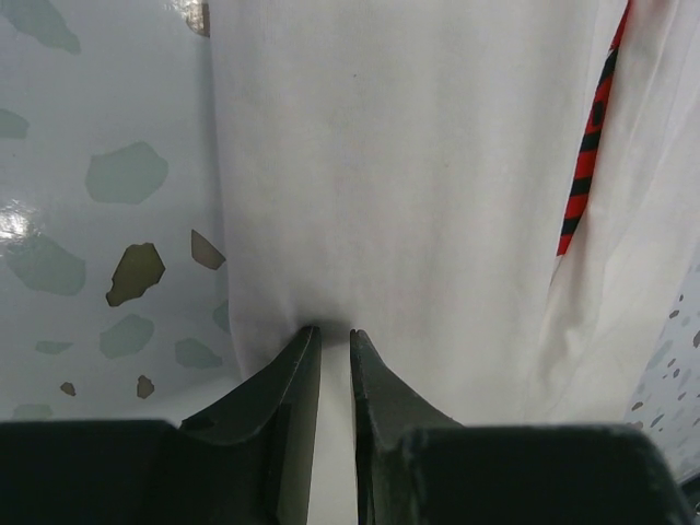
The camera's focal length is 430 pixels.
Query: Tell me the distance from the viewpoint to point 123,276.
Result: around 11.6 centimeters
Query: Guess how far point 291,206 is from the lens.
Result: around 12.7 centimeters
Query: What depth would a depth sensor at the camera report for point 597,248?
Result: around 18.6 centimeters
